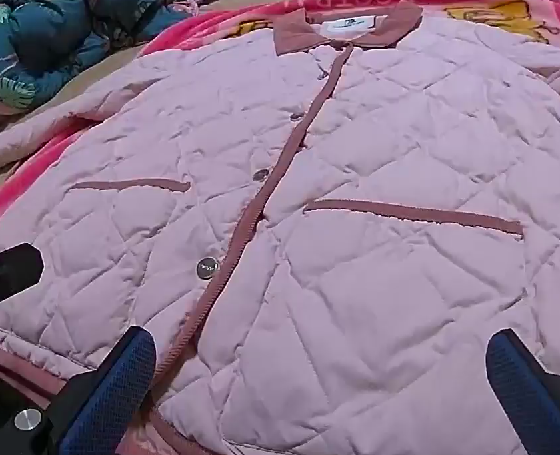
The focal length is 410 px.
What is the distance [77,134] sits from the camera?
21.08 inches

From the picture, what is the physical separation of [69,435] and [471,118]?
0.364 m

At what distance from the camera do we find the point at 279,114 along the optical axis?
1.328 ft

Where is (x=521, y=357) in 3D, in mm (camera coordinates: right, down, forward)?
(62, 35, 89)

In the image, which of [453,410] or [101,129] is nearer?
[453,410]

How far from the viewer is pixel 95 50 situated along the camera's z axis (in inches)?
36.40

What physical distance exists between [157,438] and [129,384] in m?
0.134

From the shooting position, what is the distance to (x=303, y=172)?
315 millimetres

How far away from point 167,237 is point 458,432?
0.222 meters

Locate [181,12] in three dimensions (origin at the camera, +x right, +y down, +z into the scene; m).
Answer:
(-0.278, -0.570, 0.969)

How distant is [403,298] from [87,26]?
42.07 inches

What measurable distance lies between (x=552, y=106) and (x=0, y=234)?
1.789 ft

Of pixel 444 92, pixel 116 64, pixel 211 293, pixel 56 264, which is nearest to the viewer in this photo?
pixel 211 293

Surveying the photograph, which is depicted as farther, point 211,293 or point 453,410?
point 211,293

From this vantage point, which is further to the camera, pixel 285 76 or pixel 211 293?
pixel 285 76

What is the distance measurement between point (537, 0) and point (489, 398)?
752 millimetres

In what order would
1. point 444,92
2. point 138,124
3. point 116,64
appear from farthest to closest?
point 116,64 > point 138,124 > point 444,92

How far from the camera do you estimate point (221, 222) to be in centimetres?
28.6

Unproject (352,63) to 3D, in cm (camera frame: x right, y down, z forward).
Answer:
(8.7, -20.5, 47.7)

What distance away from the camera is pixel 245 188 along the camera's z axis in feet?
1.029

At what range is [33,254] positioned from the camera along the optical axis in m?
0.159

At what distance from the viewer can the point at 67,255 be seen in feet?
0.956

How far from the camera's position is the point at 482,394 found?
15.8 cm
